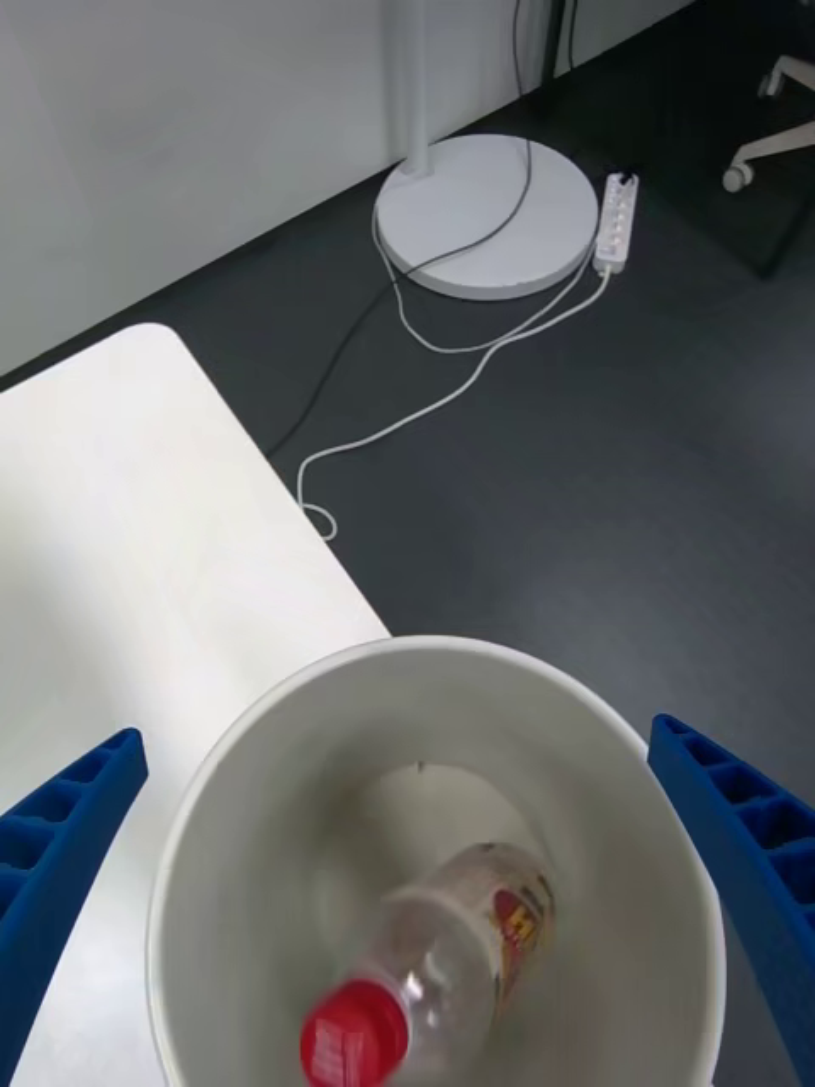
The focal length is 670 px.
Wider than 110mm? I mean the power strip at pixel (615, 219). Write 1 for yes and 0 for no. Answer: 0
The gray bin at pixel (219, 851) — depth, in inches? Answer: The depth is 11.4in.
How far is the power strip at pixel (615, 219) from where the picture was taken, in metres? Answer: It's about 1.678m away.
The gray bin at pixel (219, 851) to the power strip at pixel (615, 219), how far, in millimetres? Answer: It's about 1802mm.
